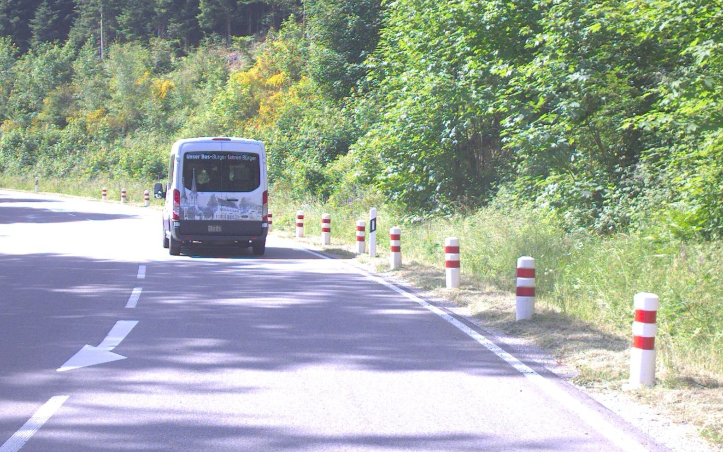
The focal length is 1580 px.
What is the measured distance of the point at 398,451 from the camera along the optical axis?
950cm

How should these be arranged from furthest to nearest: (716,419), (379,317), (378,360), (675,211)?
(675,211), (379,317), (378,360), (716,419)

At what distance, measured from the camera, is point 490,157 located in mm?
35037

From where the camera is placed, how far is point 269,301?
20970 millimetres

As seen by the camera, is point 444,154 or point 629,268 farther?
point 444,154

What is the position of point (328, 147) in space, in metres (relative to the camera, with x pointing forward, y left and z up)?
(60.72, 1.25, 3.02)

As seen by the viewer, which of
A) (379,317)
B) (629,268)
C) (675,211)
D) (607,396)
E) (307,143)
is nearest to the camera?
(607,396)

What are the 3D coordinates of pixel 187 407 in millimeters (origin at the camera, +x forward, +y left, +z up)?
(10957, 1206, -1256)

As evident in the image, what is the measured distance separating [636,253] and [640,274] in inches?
22.9

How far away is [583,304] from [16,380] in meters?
9.68

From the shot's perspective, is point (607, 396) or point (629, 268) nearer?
point (607, 396)

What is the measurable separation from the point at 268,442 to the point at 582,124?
1952 cm

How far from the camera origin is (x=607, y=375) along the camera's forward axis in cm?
1299

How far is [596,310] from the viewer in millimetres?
20197

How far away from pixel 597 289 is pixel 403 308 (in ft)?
9.73

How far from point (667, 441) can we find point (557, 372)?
3355 millimetres

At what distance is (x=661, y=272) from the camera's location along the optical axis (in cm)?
1871

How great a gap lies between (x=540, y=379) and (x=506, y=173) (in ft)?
71.7

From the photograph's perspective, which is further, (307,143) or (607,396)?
(307,143)

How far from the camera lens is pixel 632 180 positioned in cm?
2509

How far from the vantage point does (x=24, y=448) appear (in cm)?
933

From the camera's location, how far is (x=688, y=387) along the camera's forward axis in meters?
11.9

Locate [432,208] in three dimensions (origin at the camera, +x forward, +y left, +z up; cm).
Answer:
(3820, -171, 42)
